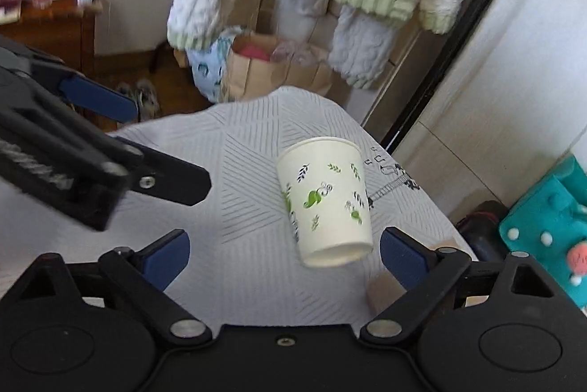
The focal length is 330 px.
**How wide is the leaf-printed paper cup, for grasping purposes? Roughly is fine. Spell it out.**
Six centimetres.

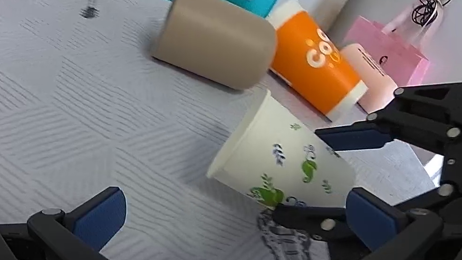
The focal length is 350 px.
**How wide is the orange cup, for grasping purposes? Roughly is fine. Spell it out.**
Seven centimetres.

